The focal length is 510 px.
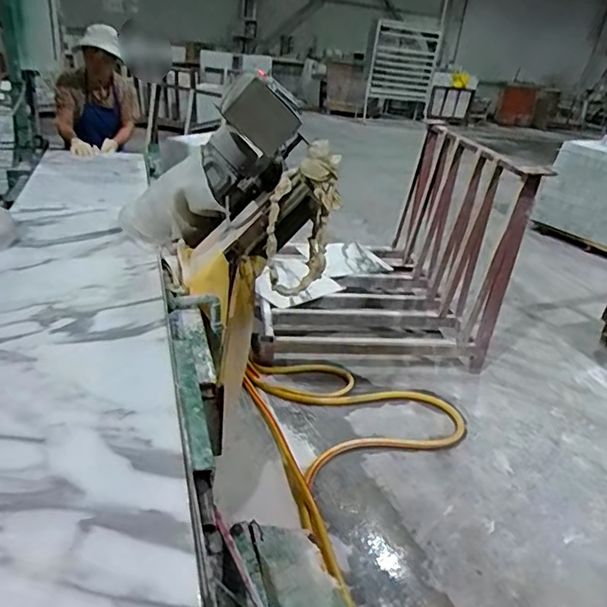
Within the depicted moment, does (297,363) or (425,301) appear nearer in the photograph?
(297,363)

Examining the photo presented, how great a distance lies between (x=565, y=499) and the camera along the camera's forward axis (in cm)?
181.3

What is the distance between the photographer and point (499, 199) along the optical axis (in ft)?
7.506

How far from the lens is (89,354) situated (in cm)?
102.1

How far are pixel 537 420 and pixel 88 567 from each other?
6.626ft

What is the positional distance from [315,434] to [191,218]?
960 mm

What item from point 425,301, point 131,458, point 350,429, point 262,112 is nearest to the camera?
point 131,458

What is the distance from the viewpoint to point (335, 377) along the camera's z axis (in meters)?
2.301

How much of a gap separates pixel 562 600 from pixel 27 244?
5.926 feet

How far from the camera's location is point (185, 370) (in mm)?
1007

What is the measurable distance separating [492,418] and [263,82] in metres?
1.635

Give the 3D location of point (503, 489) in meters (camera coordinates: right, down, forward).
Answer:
(0.707, 0.658, 1.817)

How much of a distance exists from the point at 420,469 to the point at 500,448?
376mm

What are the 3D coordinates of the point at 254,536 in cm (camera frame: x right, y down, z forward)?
(-10.7, 50.7, 111.6)

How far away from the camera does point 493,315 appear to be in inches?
91.96

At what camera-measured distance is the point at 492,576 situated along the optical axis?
1516 millimetres

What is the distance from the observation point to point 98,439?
0.813 meters

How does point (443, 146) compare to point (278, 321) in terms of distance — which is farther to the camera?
point (443, 146)

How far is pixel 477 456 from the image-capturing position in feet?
6.413

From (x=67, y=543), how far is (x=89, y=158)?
6.547ft

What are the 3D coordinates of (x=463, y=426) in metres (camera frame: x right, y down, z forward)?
(0.652, 0.498, 2.090)

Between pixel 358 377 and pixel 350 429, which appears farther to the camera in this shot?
pixel 358 377

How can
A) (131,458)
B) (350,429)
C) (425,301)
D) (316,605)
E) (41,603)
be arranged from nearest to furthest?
(41,603), (131,458), (316,605), (350,429), (425,301)
